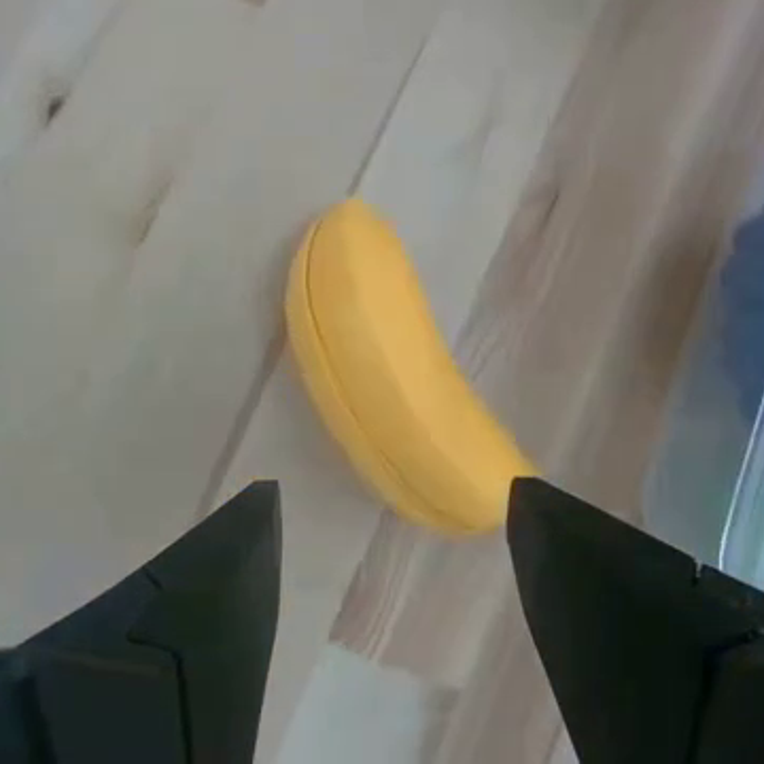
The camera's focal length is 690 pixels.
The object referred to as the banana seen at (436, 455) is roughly 3.2 inches long.
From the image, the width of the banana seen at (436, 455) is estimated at 1.4 inches.
